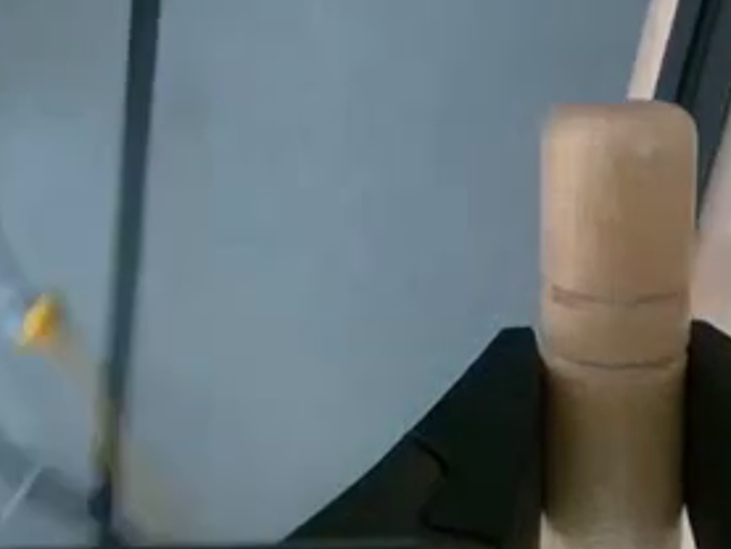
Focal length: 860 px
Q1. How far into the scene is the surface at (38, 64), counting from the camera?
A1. Measured from the camera, the surface at (38, 64) is 1.72 meters away.

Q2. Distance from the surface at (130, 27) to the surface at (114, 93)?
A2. The surface at (114, 93) and the surface at (130, 27) sit about 0.13 meters from each other.

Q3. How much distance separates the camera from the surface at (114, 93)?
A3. Along the camera's viewing axis, the surface at (114, 93) is 1.62 meters out.

